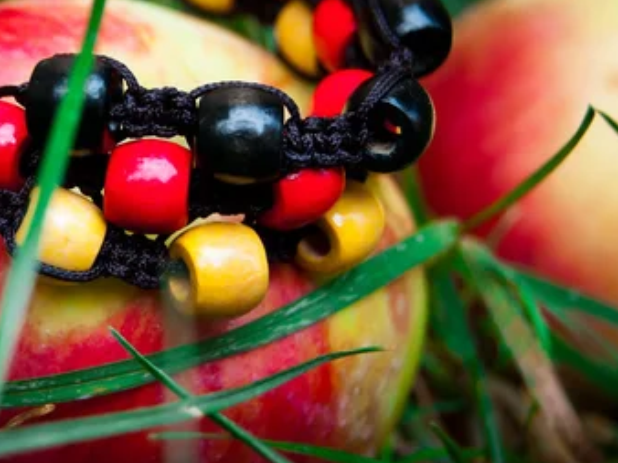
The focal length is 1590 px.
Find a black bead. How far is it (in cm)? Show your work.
Location: (57, 88)
Edge pixels: (22, 97), (117, 101)
Size in pixels = sqrt((117 - 22)**2 + (101 - 97)**2) = 95 px
Physical size ~ 1.1 cm
Depth = focal length * physical size / size in pixels = 1590 * 1.1 / 95 = 18.4 cm
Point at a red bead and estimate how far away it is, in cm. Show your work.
Location: (149, 185)
Edge pixels: (138, 231), (159, 139)
Size in pixels = sqrt((159 - 138)**2 + (231 - 139)**2) = 94 px
Physical size ~ 1.1 cm
Depth = focal length * physical size / size in pixels = 1590 * 1.1 / 94 = 18.6 cm
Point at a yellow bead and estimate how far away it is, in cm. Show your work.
Location: (218, 271)
Edge pixels: (170, 301), (262, 242)
Size in pixels = sqrt((262 - 170)**2 + (301 - 242)**2) = 109 px
Physical size ~ 1.2 cm
Depth = focal length * physical size / size in pixels = 1590 * 1.2 / 109 = 17.5 cm
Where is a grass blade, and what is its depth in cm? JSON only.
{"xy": [181, 354], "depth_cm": 18.9}
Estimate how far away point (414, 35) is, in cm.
20.4
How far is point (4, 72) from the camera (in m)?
0.20
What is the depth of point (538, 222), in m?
0.25
